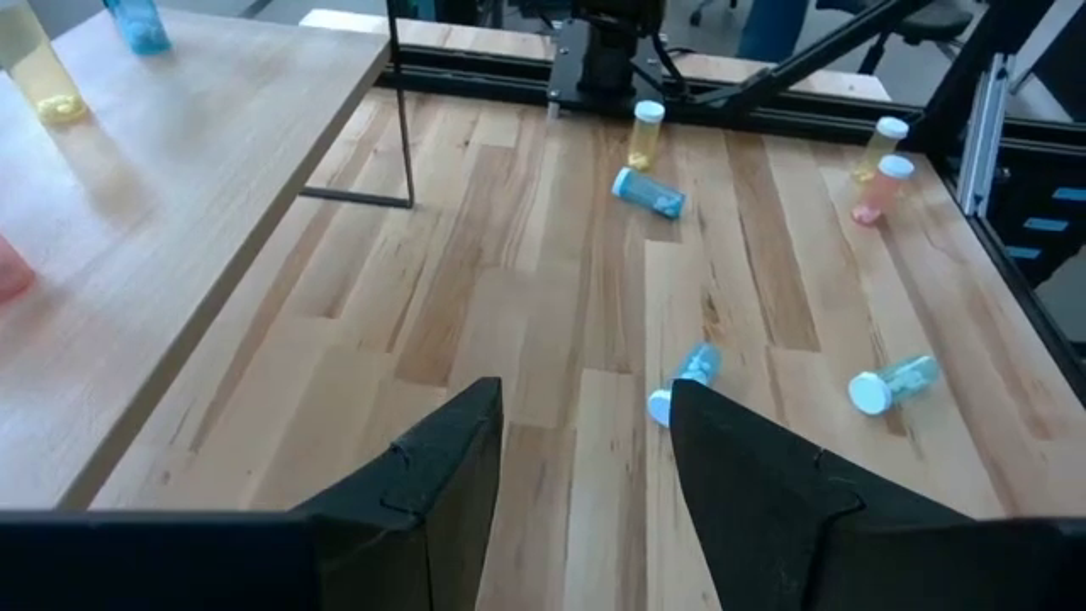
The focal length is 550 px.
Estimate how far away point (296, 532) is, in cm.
3.4
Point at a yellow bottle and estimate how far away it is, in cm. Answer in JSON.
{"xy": [27, 58], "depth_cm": 26.7}
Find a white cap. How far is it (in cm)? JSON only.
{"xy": [869, 391], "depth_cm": 36.5}
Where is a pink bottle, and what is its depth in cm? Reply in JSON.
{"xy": [895, 167], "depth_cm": 46.9}
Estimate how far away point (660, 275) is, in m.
0.45
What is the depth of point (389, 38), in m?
0.37
